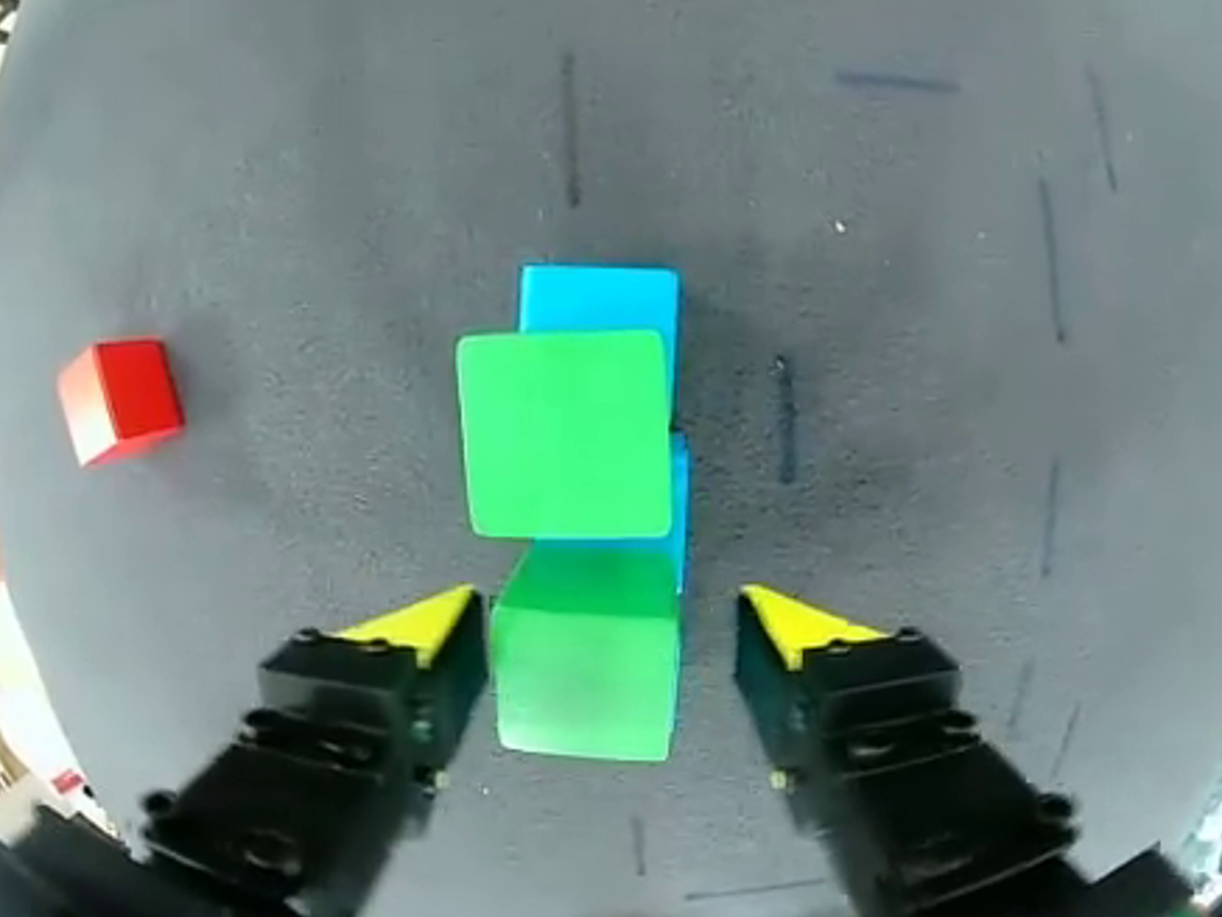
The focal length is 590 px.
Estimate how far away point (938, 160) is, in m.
0.129
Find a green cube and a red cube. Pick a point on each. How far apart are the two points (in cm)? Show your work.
Green cube: at (566, 409), depth ≈ 8.1 cm
Red cube: at (124, 417), depth ≈ 12.3 cm
Offset in the image plane ≈ 13.6 cm
Depth offset = 12.3 - 8.1 = 4.2 cm
Straight-line distance = √(offset in the image plane² + depth offset²) = √(13.6² + 4.2²) = 14.2 cm
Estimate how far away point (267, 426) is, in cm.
14.5
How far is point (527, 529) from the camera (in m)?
0.083
